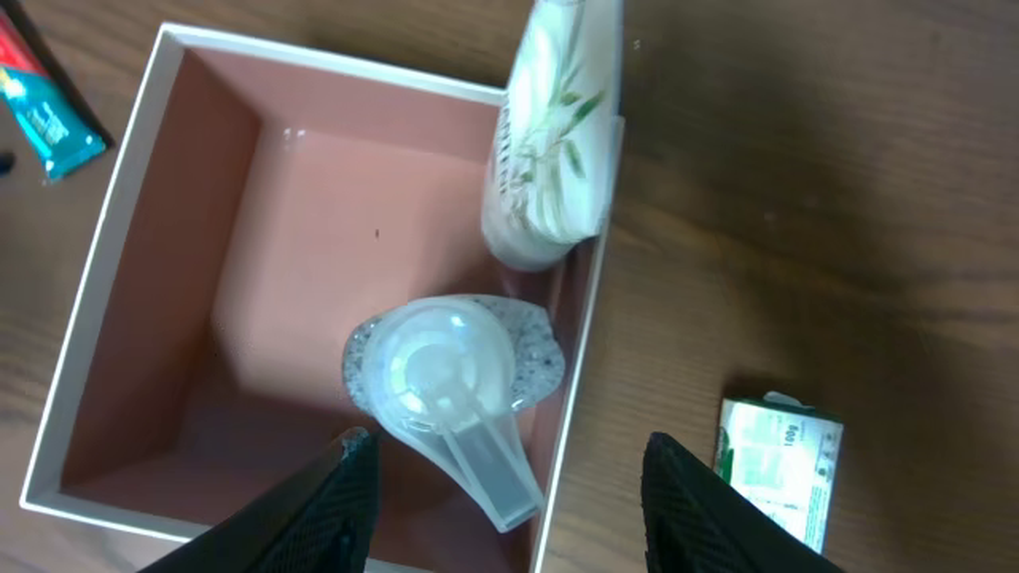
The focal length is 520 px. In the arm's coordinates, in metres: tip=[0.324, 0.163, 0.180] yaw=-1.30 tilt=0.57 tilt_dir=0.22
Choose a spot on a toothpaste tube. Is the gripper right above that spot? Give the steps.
Toothpaste tube: pixel (69, 142)
Going straight down, the gripper lands at: (496, 397)
Error right in the picture ≈ -0.234 m
Error up in the picture ≈ 0.137 m
Picture right, in the arm's axes = (cos(yaw), sin(yaw)) = (cos(-1.30), sin(-1.30)) = (0.267, -0.964)
Picture up, in the arm's axes = (-sin(yaw), cos(yaw)) = (0.964, 0.267)
Move = error right · picture right + error up · picture up = -0.234 · (0.267, -0.964) + 0.137 · (0.964, 0.267) = (0.070, 0.262) m
New position = tip + move = (0.324, 0.163) + (0.070, 0.262) = (0.394, 0.425) m
Distance to move = √(0.070² + 0.262²) = 0.271 m
Lined up (within 0.02 m)? 0.271 ≥ 0.02, so no
